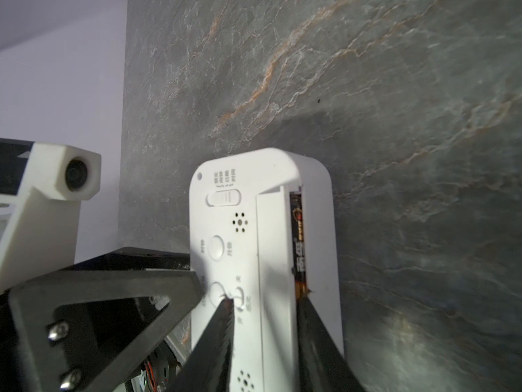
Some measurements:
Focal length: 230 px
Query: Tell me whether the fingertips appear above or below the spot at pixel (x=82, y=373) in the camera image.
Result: In the camera image, the fingertips are above the spot at pixel (x=82, y=373).
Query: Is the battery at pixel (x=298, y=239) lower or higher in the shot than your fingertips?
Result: The battery at pixel (x=298, y=239) is higher in the shot.
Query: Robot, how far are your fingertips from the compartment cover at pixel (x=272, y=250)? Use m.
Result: Roughly 0.024 m.
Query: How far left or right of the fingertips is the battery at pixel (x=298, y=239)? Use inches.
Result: 0.6 in to the right or so.
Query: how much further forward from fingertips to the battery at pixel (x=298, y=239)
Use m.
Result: 0.019 m in the pointing direction.
